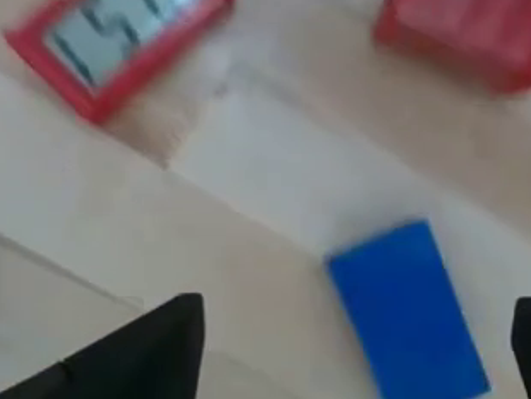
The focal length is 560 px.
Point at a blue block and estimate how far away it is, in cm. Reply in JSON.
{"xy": [410, 324], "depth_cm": 17.3}
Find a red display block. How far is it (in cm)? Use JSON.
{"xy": [122, 16], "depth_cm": 16.0}
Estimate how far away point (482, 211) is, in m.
0.193
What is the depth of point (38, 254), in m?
0.171
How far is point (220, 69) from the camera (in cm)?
17.8
